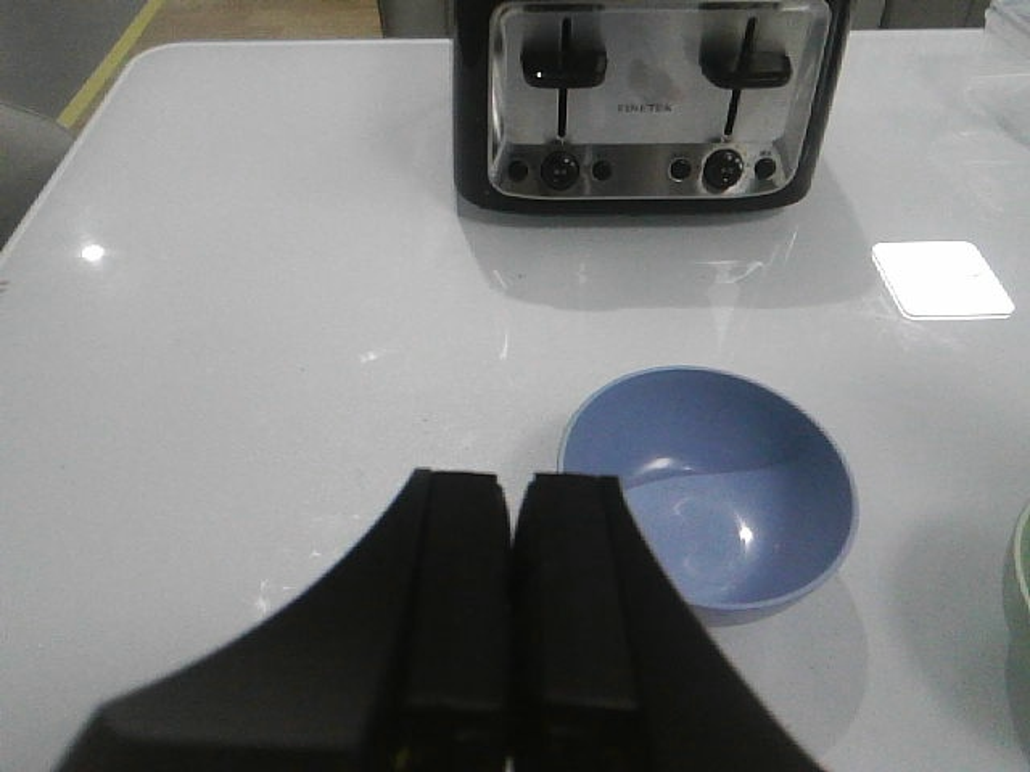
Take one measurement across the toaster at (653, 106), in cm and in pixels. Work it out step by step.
Physical size ~ 25.5 cm
Opposite edges: (454, 106), (829, 106)
Size in the image = 829 - 454 = 375 px
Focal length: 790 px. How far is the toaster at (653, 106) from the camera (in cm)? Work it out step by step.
Distance = focal length * physical size / size in the image = 790 * 25.5 / 375 = 53.7 cm
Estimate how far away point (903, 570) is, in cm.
39.5
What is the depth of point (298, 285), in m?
0.55
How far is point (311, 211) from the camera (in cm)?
60.9
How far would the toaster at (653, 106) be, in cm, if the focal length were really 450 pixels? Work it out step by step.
Distance = focal length * physical size / size in the image = 450 * 25.5 / 375 = 30.6 cm
